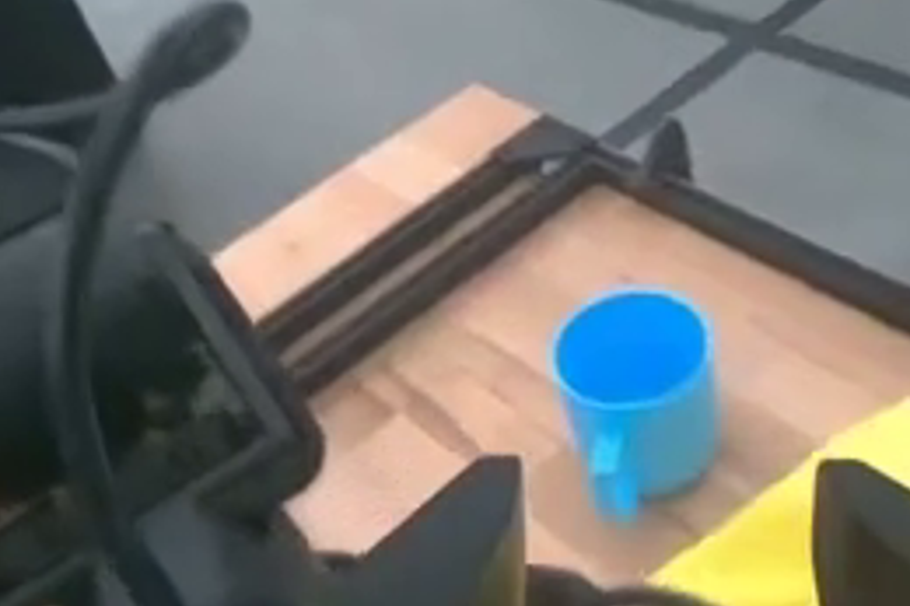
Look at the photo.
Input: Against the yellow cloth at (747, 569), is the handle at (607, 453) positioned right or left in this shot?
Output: left
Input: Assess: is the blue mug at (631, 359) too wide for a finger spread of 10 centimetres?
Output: no
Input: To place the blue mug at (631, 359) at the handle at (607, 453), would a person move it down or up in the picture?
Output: down
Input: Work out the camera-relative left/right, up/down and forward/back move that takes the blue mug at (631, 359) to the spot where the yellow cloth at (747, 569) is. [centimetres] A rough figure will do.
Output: right 6 centimetres, down 11 centimetres, back 8 centimetres
